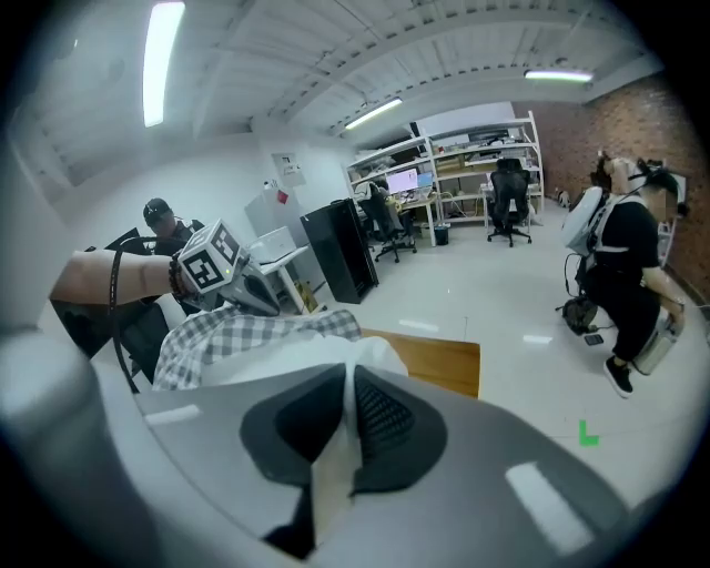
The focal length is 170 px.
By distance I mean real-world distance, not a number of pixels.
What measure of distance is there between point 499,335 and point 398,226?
170.2 centimetres

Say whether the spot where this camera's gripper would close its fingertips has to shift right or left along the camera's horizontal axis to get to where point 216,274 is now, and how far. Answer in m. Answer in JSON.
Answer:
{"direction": "left", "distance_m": 0.203}

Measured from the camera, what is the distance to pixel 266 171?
2.032m

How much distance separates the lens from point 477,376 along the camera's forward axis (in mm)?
212

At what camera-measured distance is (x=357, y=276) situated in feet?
5.794

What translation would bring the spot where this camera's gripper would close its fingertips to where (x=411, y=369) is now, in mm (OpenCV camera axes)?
(109, 102, 164)

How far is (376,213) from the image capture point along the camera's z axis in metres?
2.106

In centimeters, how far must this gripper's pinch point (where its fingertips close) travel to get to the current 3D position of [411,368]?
22.4

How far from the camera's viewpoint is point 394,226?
213.1 centimetres

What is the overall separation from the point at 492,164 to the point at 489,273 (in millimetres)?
1979

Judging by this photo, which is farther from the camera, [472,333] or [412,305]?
[412,305]

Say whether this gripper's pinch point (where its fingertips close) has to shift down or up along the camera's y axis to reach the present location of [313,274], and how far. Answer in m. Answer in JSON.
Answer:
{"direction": "up", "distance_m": 0.173}

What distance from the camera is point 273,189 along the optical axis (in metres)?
1.744

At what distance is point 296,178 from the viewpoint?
2.347 meters

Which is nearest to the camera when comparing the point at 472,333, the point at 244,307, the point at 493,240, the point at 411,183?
the point at 244,307

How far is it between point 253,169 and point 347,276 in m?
2.078

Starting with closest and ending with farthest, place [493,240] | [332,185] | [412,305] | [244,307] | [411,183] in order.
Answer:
[244,307] < [412,305] < [493,240] < [411,183] < [332,185]

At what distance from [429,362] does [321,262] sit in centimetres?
153.8

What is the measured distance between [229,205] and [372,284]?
2.083m

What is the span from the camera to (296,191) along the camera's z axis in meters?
2.423

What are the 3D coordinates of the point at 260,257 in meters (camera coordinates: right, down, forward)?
(-0.856, -0.230, 1.402)

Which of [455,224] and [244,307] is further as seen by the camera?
[455,224]

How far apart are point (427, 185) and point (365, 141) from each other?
2537 mm

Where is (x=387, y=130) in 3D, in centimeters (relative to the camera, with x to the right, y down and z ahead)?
(79.1, -360.0, 308.4)

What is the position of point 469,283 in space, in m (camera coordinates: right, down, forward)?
(1.116, 0.003, 1.427)

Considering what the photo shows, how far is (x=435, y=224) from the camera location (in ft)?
7.533

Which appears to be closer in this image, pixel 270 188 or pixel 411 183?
pixel 270 188
